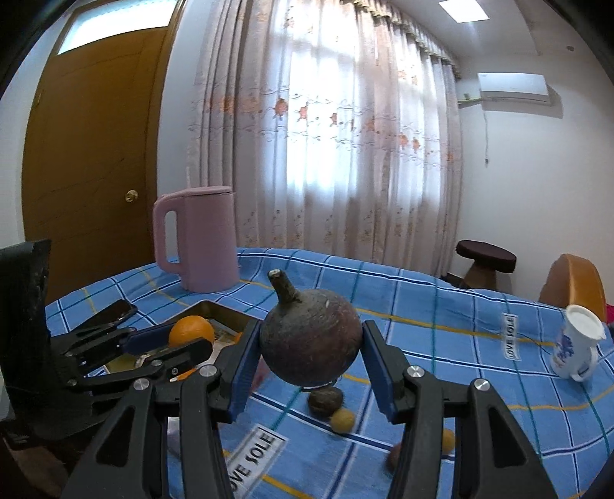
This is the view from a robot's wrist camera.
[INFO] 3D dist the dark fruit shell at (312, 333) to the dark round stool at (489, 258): 201 centimeters
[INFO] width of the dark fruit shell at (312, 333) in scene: 4 centimeters
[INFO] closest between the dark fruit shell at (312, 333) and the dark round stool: the dark fruit shell
